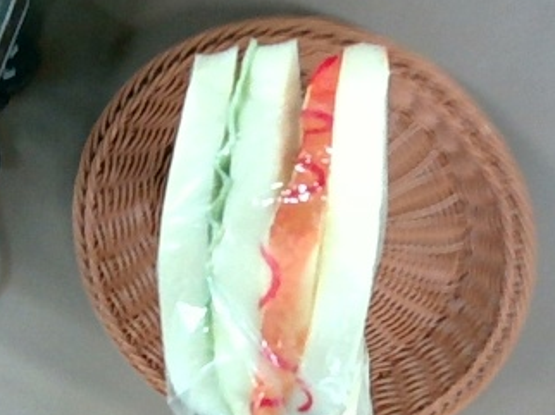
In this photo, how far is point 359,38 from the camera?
0.361 meters

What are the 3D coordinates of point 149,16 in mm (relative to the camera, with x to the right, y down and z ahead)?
(-83, -125, 445)

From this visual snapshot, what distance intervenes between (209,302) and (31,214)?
41.6 centimetres

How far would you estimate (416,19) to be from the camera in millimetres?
402

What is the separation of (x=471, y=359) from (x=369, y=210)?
0.993 ft

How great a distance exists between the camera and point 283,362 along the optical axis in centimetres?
13.5

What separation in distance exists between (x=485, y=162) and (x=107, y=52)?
0.262 metres

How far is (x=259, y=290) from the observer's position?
14.0 centimetres

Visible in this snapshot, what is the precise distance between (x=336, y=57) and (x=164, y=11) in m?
0.301

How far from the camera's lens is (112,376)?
0.559 meters

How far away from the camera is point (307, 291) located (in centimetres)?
13.9

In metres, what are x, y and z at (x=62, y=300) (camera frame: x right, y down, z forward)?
(-0.167, 0.073, 0.544)

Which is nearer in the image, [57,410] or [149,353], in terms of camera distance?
[149,353]

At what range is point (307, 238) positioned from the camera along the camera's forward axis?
143mm

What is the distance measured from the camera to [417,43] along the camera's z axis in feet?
1.335

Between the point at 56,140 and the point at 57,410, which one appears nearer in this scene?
the point at 56,140

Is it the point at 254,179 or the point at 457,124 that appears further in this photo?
the point at 457,124
